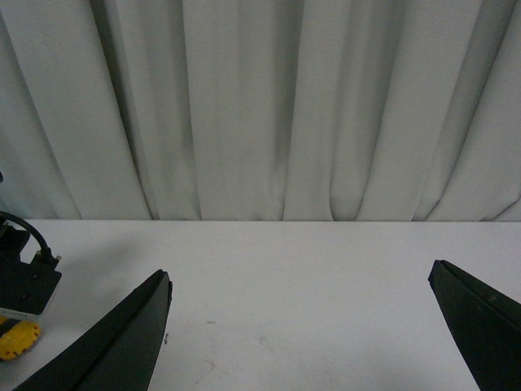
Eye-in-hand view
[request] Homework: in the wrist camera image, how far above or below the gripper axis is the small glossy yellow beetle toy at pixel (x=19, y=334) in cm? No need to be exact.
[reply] 24 cm down
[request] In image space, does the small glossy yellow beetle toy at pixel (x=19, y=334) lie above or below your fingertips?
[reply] below
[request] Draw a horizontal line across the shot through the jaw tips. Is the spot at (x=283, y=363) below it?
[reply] yes
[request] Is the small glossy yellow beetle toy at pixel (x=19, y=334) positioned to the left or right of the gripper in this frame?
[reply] left
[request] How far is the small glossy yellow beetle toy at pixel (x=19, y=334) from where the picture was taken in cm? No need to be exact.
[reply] 35 cm
